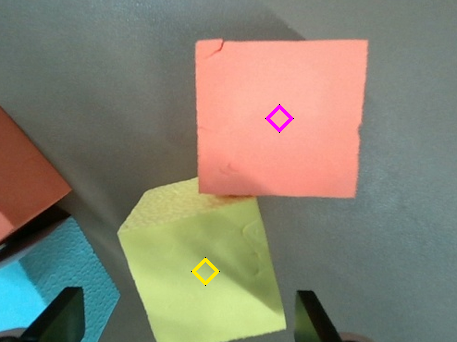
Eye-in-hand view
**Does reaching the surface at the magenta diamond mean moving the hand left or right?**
Right.

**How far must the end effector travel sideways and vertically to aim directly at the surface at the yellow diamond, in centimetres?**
Right 0.7 centimeters / up 2.2 centimeters.

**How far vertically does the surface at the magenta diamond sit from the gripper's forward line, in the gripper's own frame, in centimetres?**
Up 8.5 centimeters.

